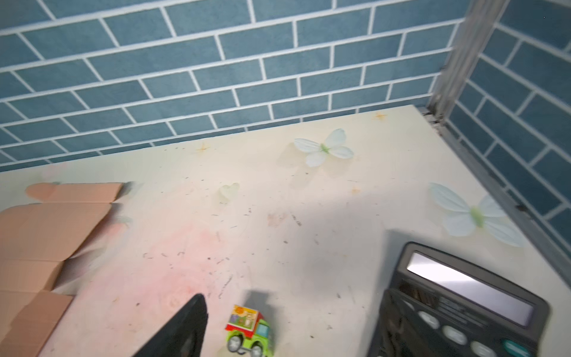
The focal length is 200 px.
<question>Estimate the gripper-frame move that brings the fingertips to the black calculator at (x=453, y=310).
(a) 16 centimeters left / 10 centimeters up / 6 centimeters forward (b) 16 centimeters right / 10 centimeters down / 6 centimeters forward (c) 16 centimeters left / 10 centimeters down / 6 centimeters forward (d) 16 centimeters right / 10 centimeters up / 6 centimeters forward</question>
<answer>b</answer>
